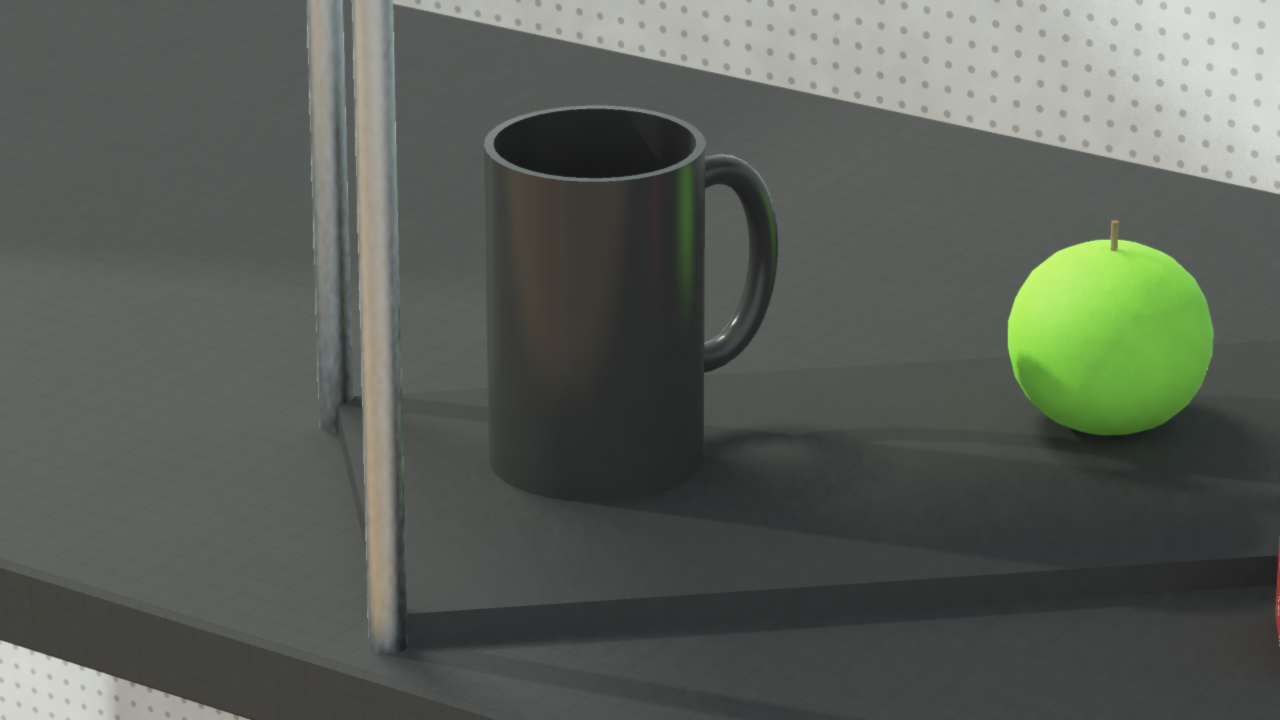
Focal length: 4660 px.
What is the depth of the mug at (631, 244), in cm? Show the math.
True size ≈ 13.0 cm
Opposite edges: (629, 107), (635, 498)
Size in the image = sqrt((635 - 629)^2 + (498 - 107)^2) = 391 px
Depth = focal length * true size / size in the image = 4660 * 13.0 / 391 = 154.9 cm
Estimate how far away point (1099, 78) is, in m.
2.070
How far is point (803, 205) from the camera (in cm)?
180.5
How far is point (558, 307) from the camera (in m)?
1.500
